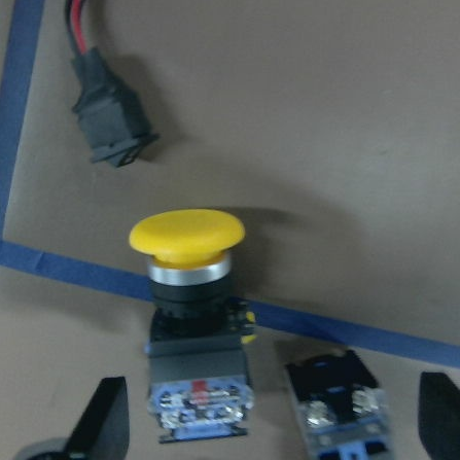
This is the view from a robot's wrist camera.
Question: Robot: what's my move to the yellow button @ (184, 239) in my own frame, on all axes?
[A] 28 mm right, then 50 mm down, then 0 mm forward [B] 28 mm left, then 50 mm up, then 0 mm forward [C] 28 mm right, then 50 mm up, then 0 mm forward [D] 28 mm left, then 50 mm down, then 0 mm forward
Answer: B

